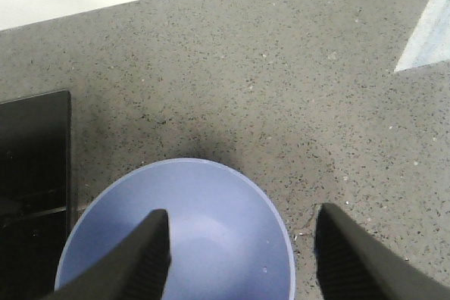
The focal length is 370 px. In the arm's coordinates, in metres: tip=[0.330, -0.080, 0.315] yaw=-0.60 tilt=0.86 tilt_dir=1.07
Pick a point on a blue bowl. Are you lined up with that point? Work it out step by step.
Blue bowl: pixel (231, 273)
Where the gripper would land, going straight down: (273, 286)
Error right in the image ≈ -0.034 m
Error up in the image ≈ 0.016 m
Image right, in the arm's axes = (cos(yaw), sin(yaw)) = (cos(-0.60), sin(-0.60)) = (0.825, -0.565)
Image up, in the arm's axes = (-sin(yaw), cos(yaw)) = (0.565, 0.825)
Move = error right * image right + error up * image up = -0.034 * (0.825, -0.565) + 0.016 * (0.565, 0.825) = (-0.019, 0.032) m
New position = tip + move = (0.330, -0.080) + (-0.019, 0.032) = (0.311, -0.048) m
Length of the move = sqrt((-0.019)^2 + 0.032^2) = 0.037 m
Lined up (within 0.02 m)? 0.037 >= 0.02, so no
